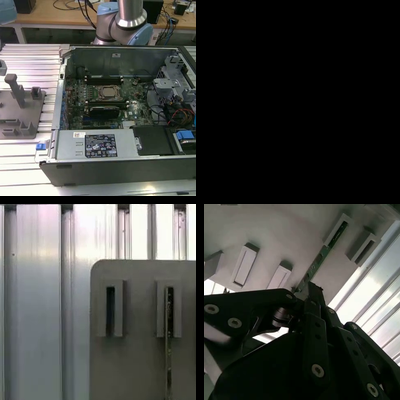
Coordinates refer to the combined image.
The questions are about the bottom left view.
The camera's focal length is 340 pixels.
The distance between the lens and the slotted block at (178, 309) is 20.1 cm.
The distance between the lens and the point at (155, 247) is 23.2 cm.
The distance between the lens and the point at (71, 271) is 24.3 cm.
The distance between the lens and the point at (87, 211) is 23.9 cm.
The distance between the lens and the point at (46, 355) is 24.5 cm.
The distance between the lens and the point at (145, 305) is 22.5 cm.
